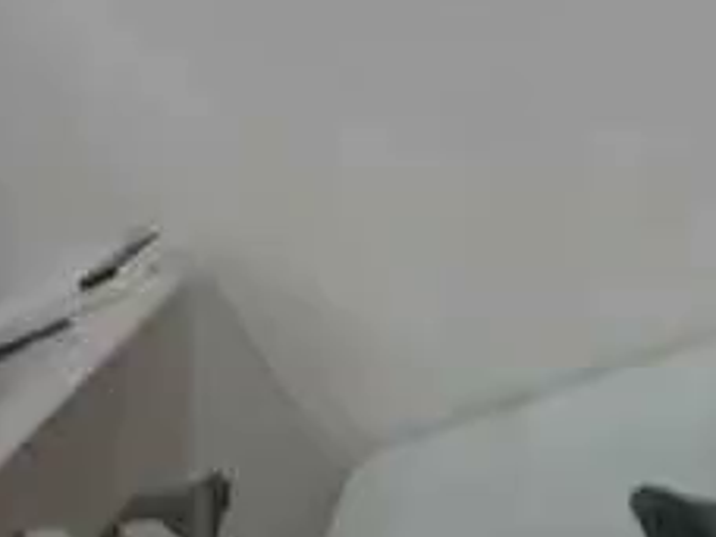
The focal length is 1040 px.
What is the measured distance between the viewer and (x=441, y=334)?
2.630ft

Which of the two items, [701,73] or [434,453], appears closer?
[701,73]

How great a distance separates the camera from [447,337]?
80.2cm

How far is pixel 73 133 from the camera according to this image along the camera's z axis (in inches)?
32.02

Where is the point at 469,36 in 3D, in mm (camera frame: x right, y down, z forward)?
(78, -162, 716)

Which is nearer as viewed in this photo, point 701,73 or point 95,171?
point 701,73

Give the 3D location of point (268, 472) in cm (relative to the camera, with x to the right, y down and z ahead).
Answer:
(-7.5, 17.2, 88.3)

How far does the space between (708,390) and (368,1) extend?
352 millimetres

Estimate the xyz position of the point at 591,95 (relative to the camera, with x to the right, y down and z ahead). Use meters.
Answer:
(0.162, -0.120, 0.711)

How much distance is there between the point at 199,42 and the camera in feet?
2.503

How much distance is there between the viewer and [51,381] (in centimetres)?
65.4

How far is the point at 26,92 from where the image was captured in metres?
0.811

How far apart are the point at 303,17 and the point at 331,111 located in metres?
0.070

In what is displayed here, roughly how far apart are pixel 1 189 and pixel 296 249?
0.824 feet

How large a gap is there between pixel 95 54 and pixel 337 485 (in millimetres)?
398

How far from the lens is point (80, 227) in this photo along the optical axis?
0.842 metres

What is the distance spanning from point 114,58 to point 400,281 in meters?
0.275

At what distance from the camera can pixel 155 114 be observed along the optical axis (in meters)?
0.791

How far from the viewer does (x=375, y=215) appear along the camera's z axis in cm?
78.0

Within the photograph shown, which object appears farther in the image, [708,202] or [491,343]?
[491,343]

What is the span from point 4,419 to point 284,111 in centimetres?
29.5
